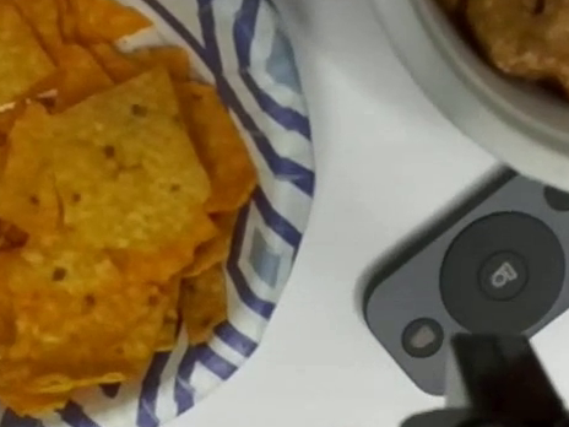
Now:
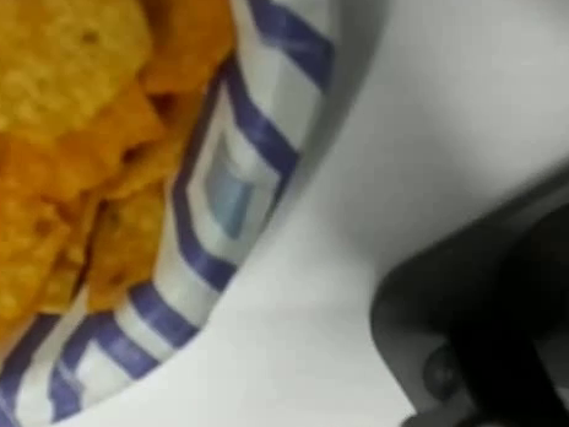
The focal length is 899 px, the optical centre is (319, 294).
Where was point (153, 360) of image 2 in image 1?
[234, 366]
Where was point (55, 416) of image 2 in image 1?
[179, 411]
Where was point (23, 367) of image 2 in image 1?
[156, 385]
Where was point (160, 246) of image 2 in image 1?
[227, 299]
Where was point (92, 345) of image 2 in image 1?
[197, 364]
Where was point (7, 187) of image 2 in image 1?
[129, 280]
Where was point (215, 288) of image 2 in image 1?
[265, 318]
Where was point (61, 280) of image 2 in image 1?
[167, 330]
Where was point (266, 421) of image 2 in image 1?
[292, 404]
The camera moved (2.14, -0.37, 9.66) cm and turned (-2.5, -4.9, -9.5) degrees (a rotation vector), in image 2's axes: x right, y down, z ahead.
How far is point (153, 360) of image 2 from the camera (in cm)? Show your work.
Match in image 1: (234, 366)
Lens distortion: small
Without the rotation = (234, 366) rotated by (2.5, 4.9, 9.5) degrees = (304, 318)
Parallax in x = 304 - 153 = 151 px
Pixels from centre = 304 - 319 = -15 px
Depth = (focal length × move right - pixels from centre × move ahead) / parallax = (899 × 2.14 - (-15) × 9.66) / 151 = (1923.86 - (-144.9)) / 151 = 2068.76 / 151 = 13.7 cm
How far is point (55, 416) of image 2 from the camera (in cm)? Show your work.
Match in image 1: (179, 411)
Lens distortion: small
Without the rotation = (179, 411) rotated by (2.5, 4.9, 9.5) degrees = (243, 352)
Parallax in x = 243 - 55 = 188 px
Pixels from centre = 243 - 319 = -76 px
Depth = (focal length × move right - pixels from centre × move ahead) / parallax = (899 × 2.14 - (-76) × 9.66) / 188 = (1923.86 - (-734.16)) / 188 = 2658.02 / 188 = 14.1 cm
